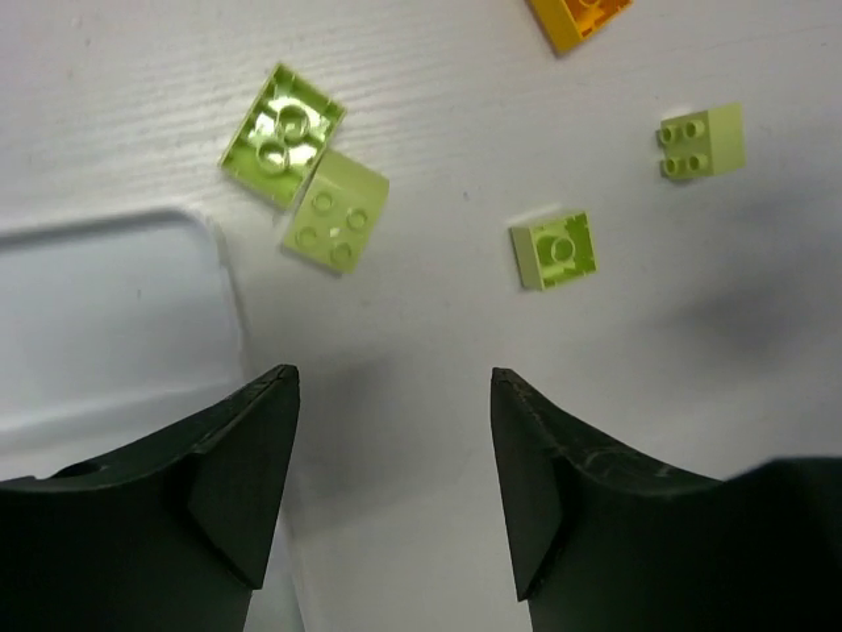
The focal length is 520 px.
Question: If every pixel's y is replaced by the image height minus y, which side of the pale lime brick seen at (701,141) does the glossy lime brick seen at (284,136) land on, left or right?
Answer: left

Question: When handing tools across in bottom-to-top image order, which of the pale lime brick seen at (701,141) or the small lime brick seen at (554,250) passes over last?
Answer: the pale lime brick

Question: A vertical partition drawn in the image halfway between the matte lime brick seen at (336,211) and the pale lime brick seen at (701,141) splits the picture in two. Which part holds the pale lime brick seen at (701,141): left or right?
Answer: right

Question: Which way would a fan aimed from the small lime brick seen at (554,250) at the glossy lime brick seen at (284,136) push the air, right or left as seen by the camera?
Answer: left

